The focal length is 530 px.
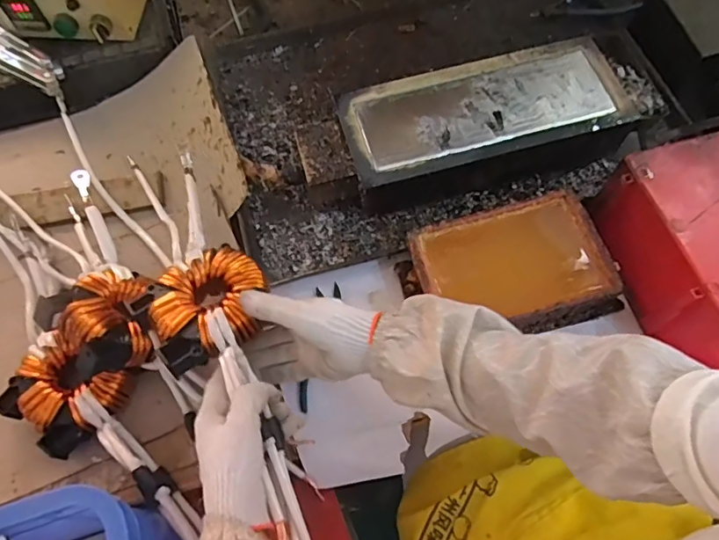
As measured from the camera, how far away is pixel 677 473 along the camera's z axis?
0.305 meters

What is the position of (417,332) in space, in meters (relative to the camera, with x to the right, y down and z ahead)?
(0.049, 0.053, 0.445)

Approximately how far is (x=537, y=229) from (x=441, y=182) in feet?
0.434

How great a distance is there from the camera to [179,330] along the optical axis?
52.0cm

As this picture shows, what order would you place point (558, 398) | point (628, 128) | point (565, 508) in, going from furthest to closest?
point (628, 128) → point (565, 508) → point (558, 398)

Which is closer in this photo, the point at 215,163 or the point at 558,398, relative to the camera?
the point at 558,398

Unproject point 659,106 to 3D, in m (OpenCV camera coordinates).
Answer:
(0.358, -0.195, 0.627)

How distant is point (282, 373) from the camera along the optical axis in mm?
556

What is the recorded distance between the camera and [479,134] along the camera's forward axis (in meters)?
0.615

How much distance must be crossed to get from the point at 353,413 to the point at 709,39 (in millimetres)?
691

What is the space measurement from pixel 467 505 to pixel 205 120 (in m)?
0.564

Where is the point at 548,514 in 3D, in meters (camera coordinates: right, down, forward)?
(0.194, 0.250, 0.538)

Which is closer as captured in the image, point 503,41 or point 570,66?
point 570,66

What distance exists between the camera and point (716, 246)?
0.509 metres

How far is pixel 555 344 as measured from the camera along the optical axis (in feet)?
1.265

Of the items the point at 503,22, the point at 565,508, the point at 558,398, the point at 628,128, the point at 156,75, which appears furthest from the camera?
the point at 503,22

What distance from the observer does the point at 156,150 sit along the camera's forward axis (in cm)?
73.0

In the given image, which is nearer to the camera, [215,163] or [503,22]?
[215,163]

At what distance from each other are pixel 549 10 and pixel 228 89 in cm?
49.7

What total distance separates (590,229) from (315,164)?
0.318 m

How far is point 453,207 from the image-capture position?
664 millimetres

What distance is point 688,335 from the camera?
20.69 inches

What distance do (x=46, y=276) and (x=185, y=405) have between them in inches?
9.70
